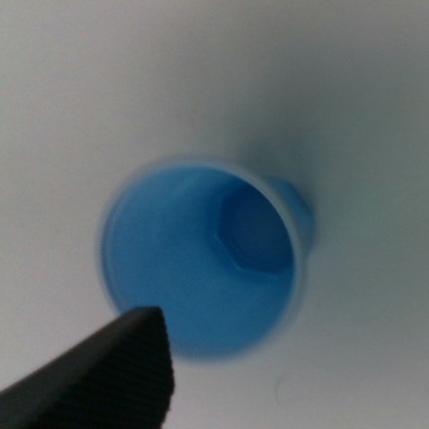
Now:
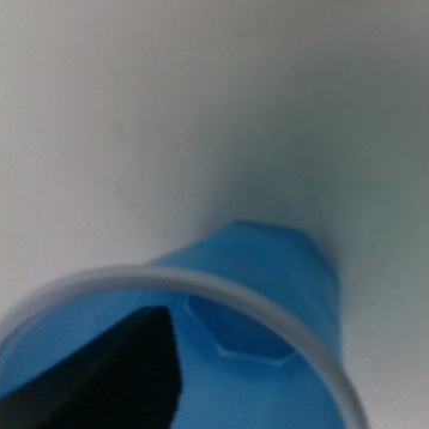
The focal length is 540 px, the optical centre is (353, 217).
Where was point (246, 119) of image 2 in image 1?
[266, 119]
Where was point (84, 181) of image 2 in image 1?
[167, 157]
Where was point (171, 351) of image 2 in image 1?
on the gripper
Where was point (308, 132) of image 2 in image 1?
[303, 127]
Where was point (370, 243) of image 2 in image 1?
[342, 197]
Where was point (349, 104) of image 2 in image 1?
[328, 110]
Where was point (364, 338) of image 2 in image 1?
[338, 260]
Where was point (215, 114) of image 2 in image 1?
[247, 116]
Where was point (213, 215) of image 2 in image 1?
[244, 178]
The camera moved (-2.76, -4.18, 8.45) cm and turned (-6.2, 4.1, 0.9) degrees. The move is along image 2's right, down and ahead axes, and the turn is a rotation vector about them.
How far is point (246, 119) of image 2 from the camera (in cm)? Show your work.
In image 1: (266, 119)
Lens distortion: small
With the camera's turn undone = (266, 119) rotated by (6.2, -4.1, -0.9) degrees = (221, 57)
Disparity in y = 57 - 119 = -62 px
Pixels from centre = 57 - 217 = -160 px
Depth = (focal length * move down - pixels from centre * move ahead) / disparity = (540 * (-4.18) - (-160) * 8.45) / (-62) = (-2257.2 - (-1352)) / (-62) = -905.2 / (-62) = 14.6 cm
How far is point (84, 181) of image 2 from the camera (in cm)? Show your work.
In image 1: (167, 157)
Lens distortion: small
With the camera's turn undone = (167, 157) rotated by (6.2, -4.1, -0.9) degrees = (117, 98)
Disparity in y = 98 - 181 = -83 px
Pixels from centre = 98 - 217 = -119 px
Depth = (focal length * move down - pixels from centre * move ahead) / disparity = (540 * (-4.18) - (-119) * 8.45) / (-83) = (-2257.2 - (-1005.55)) / (-83) = -1251.65 / (-83) = 15.1 cm
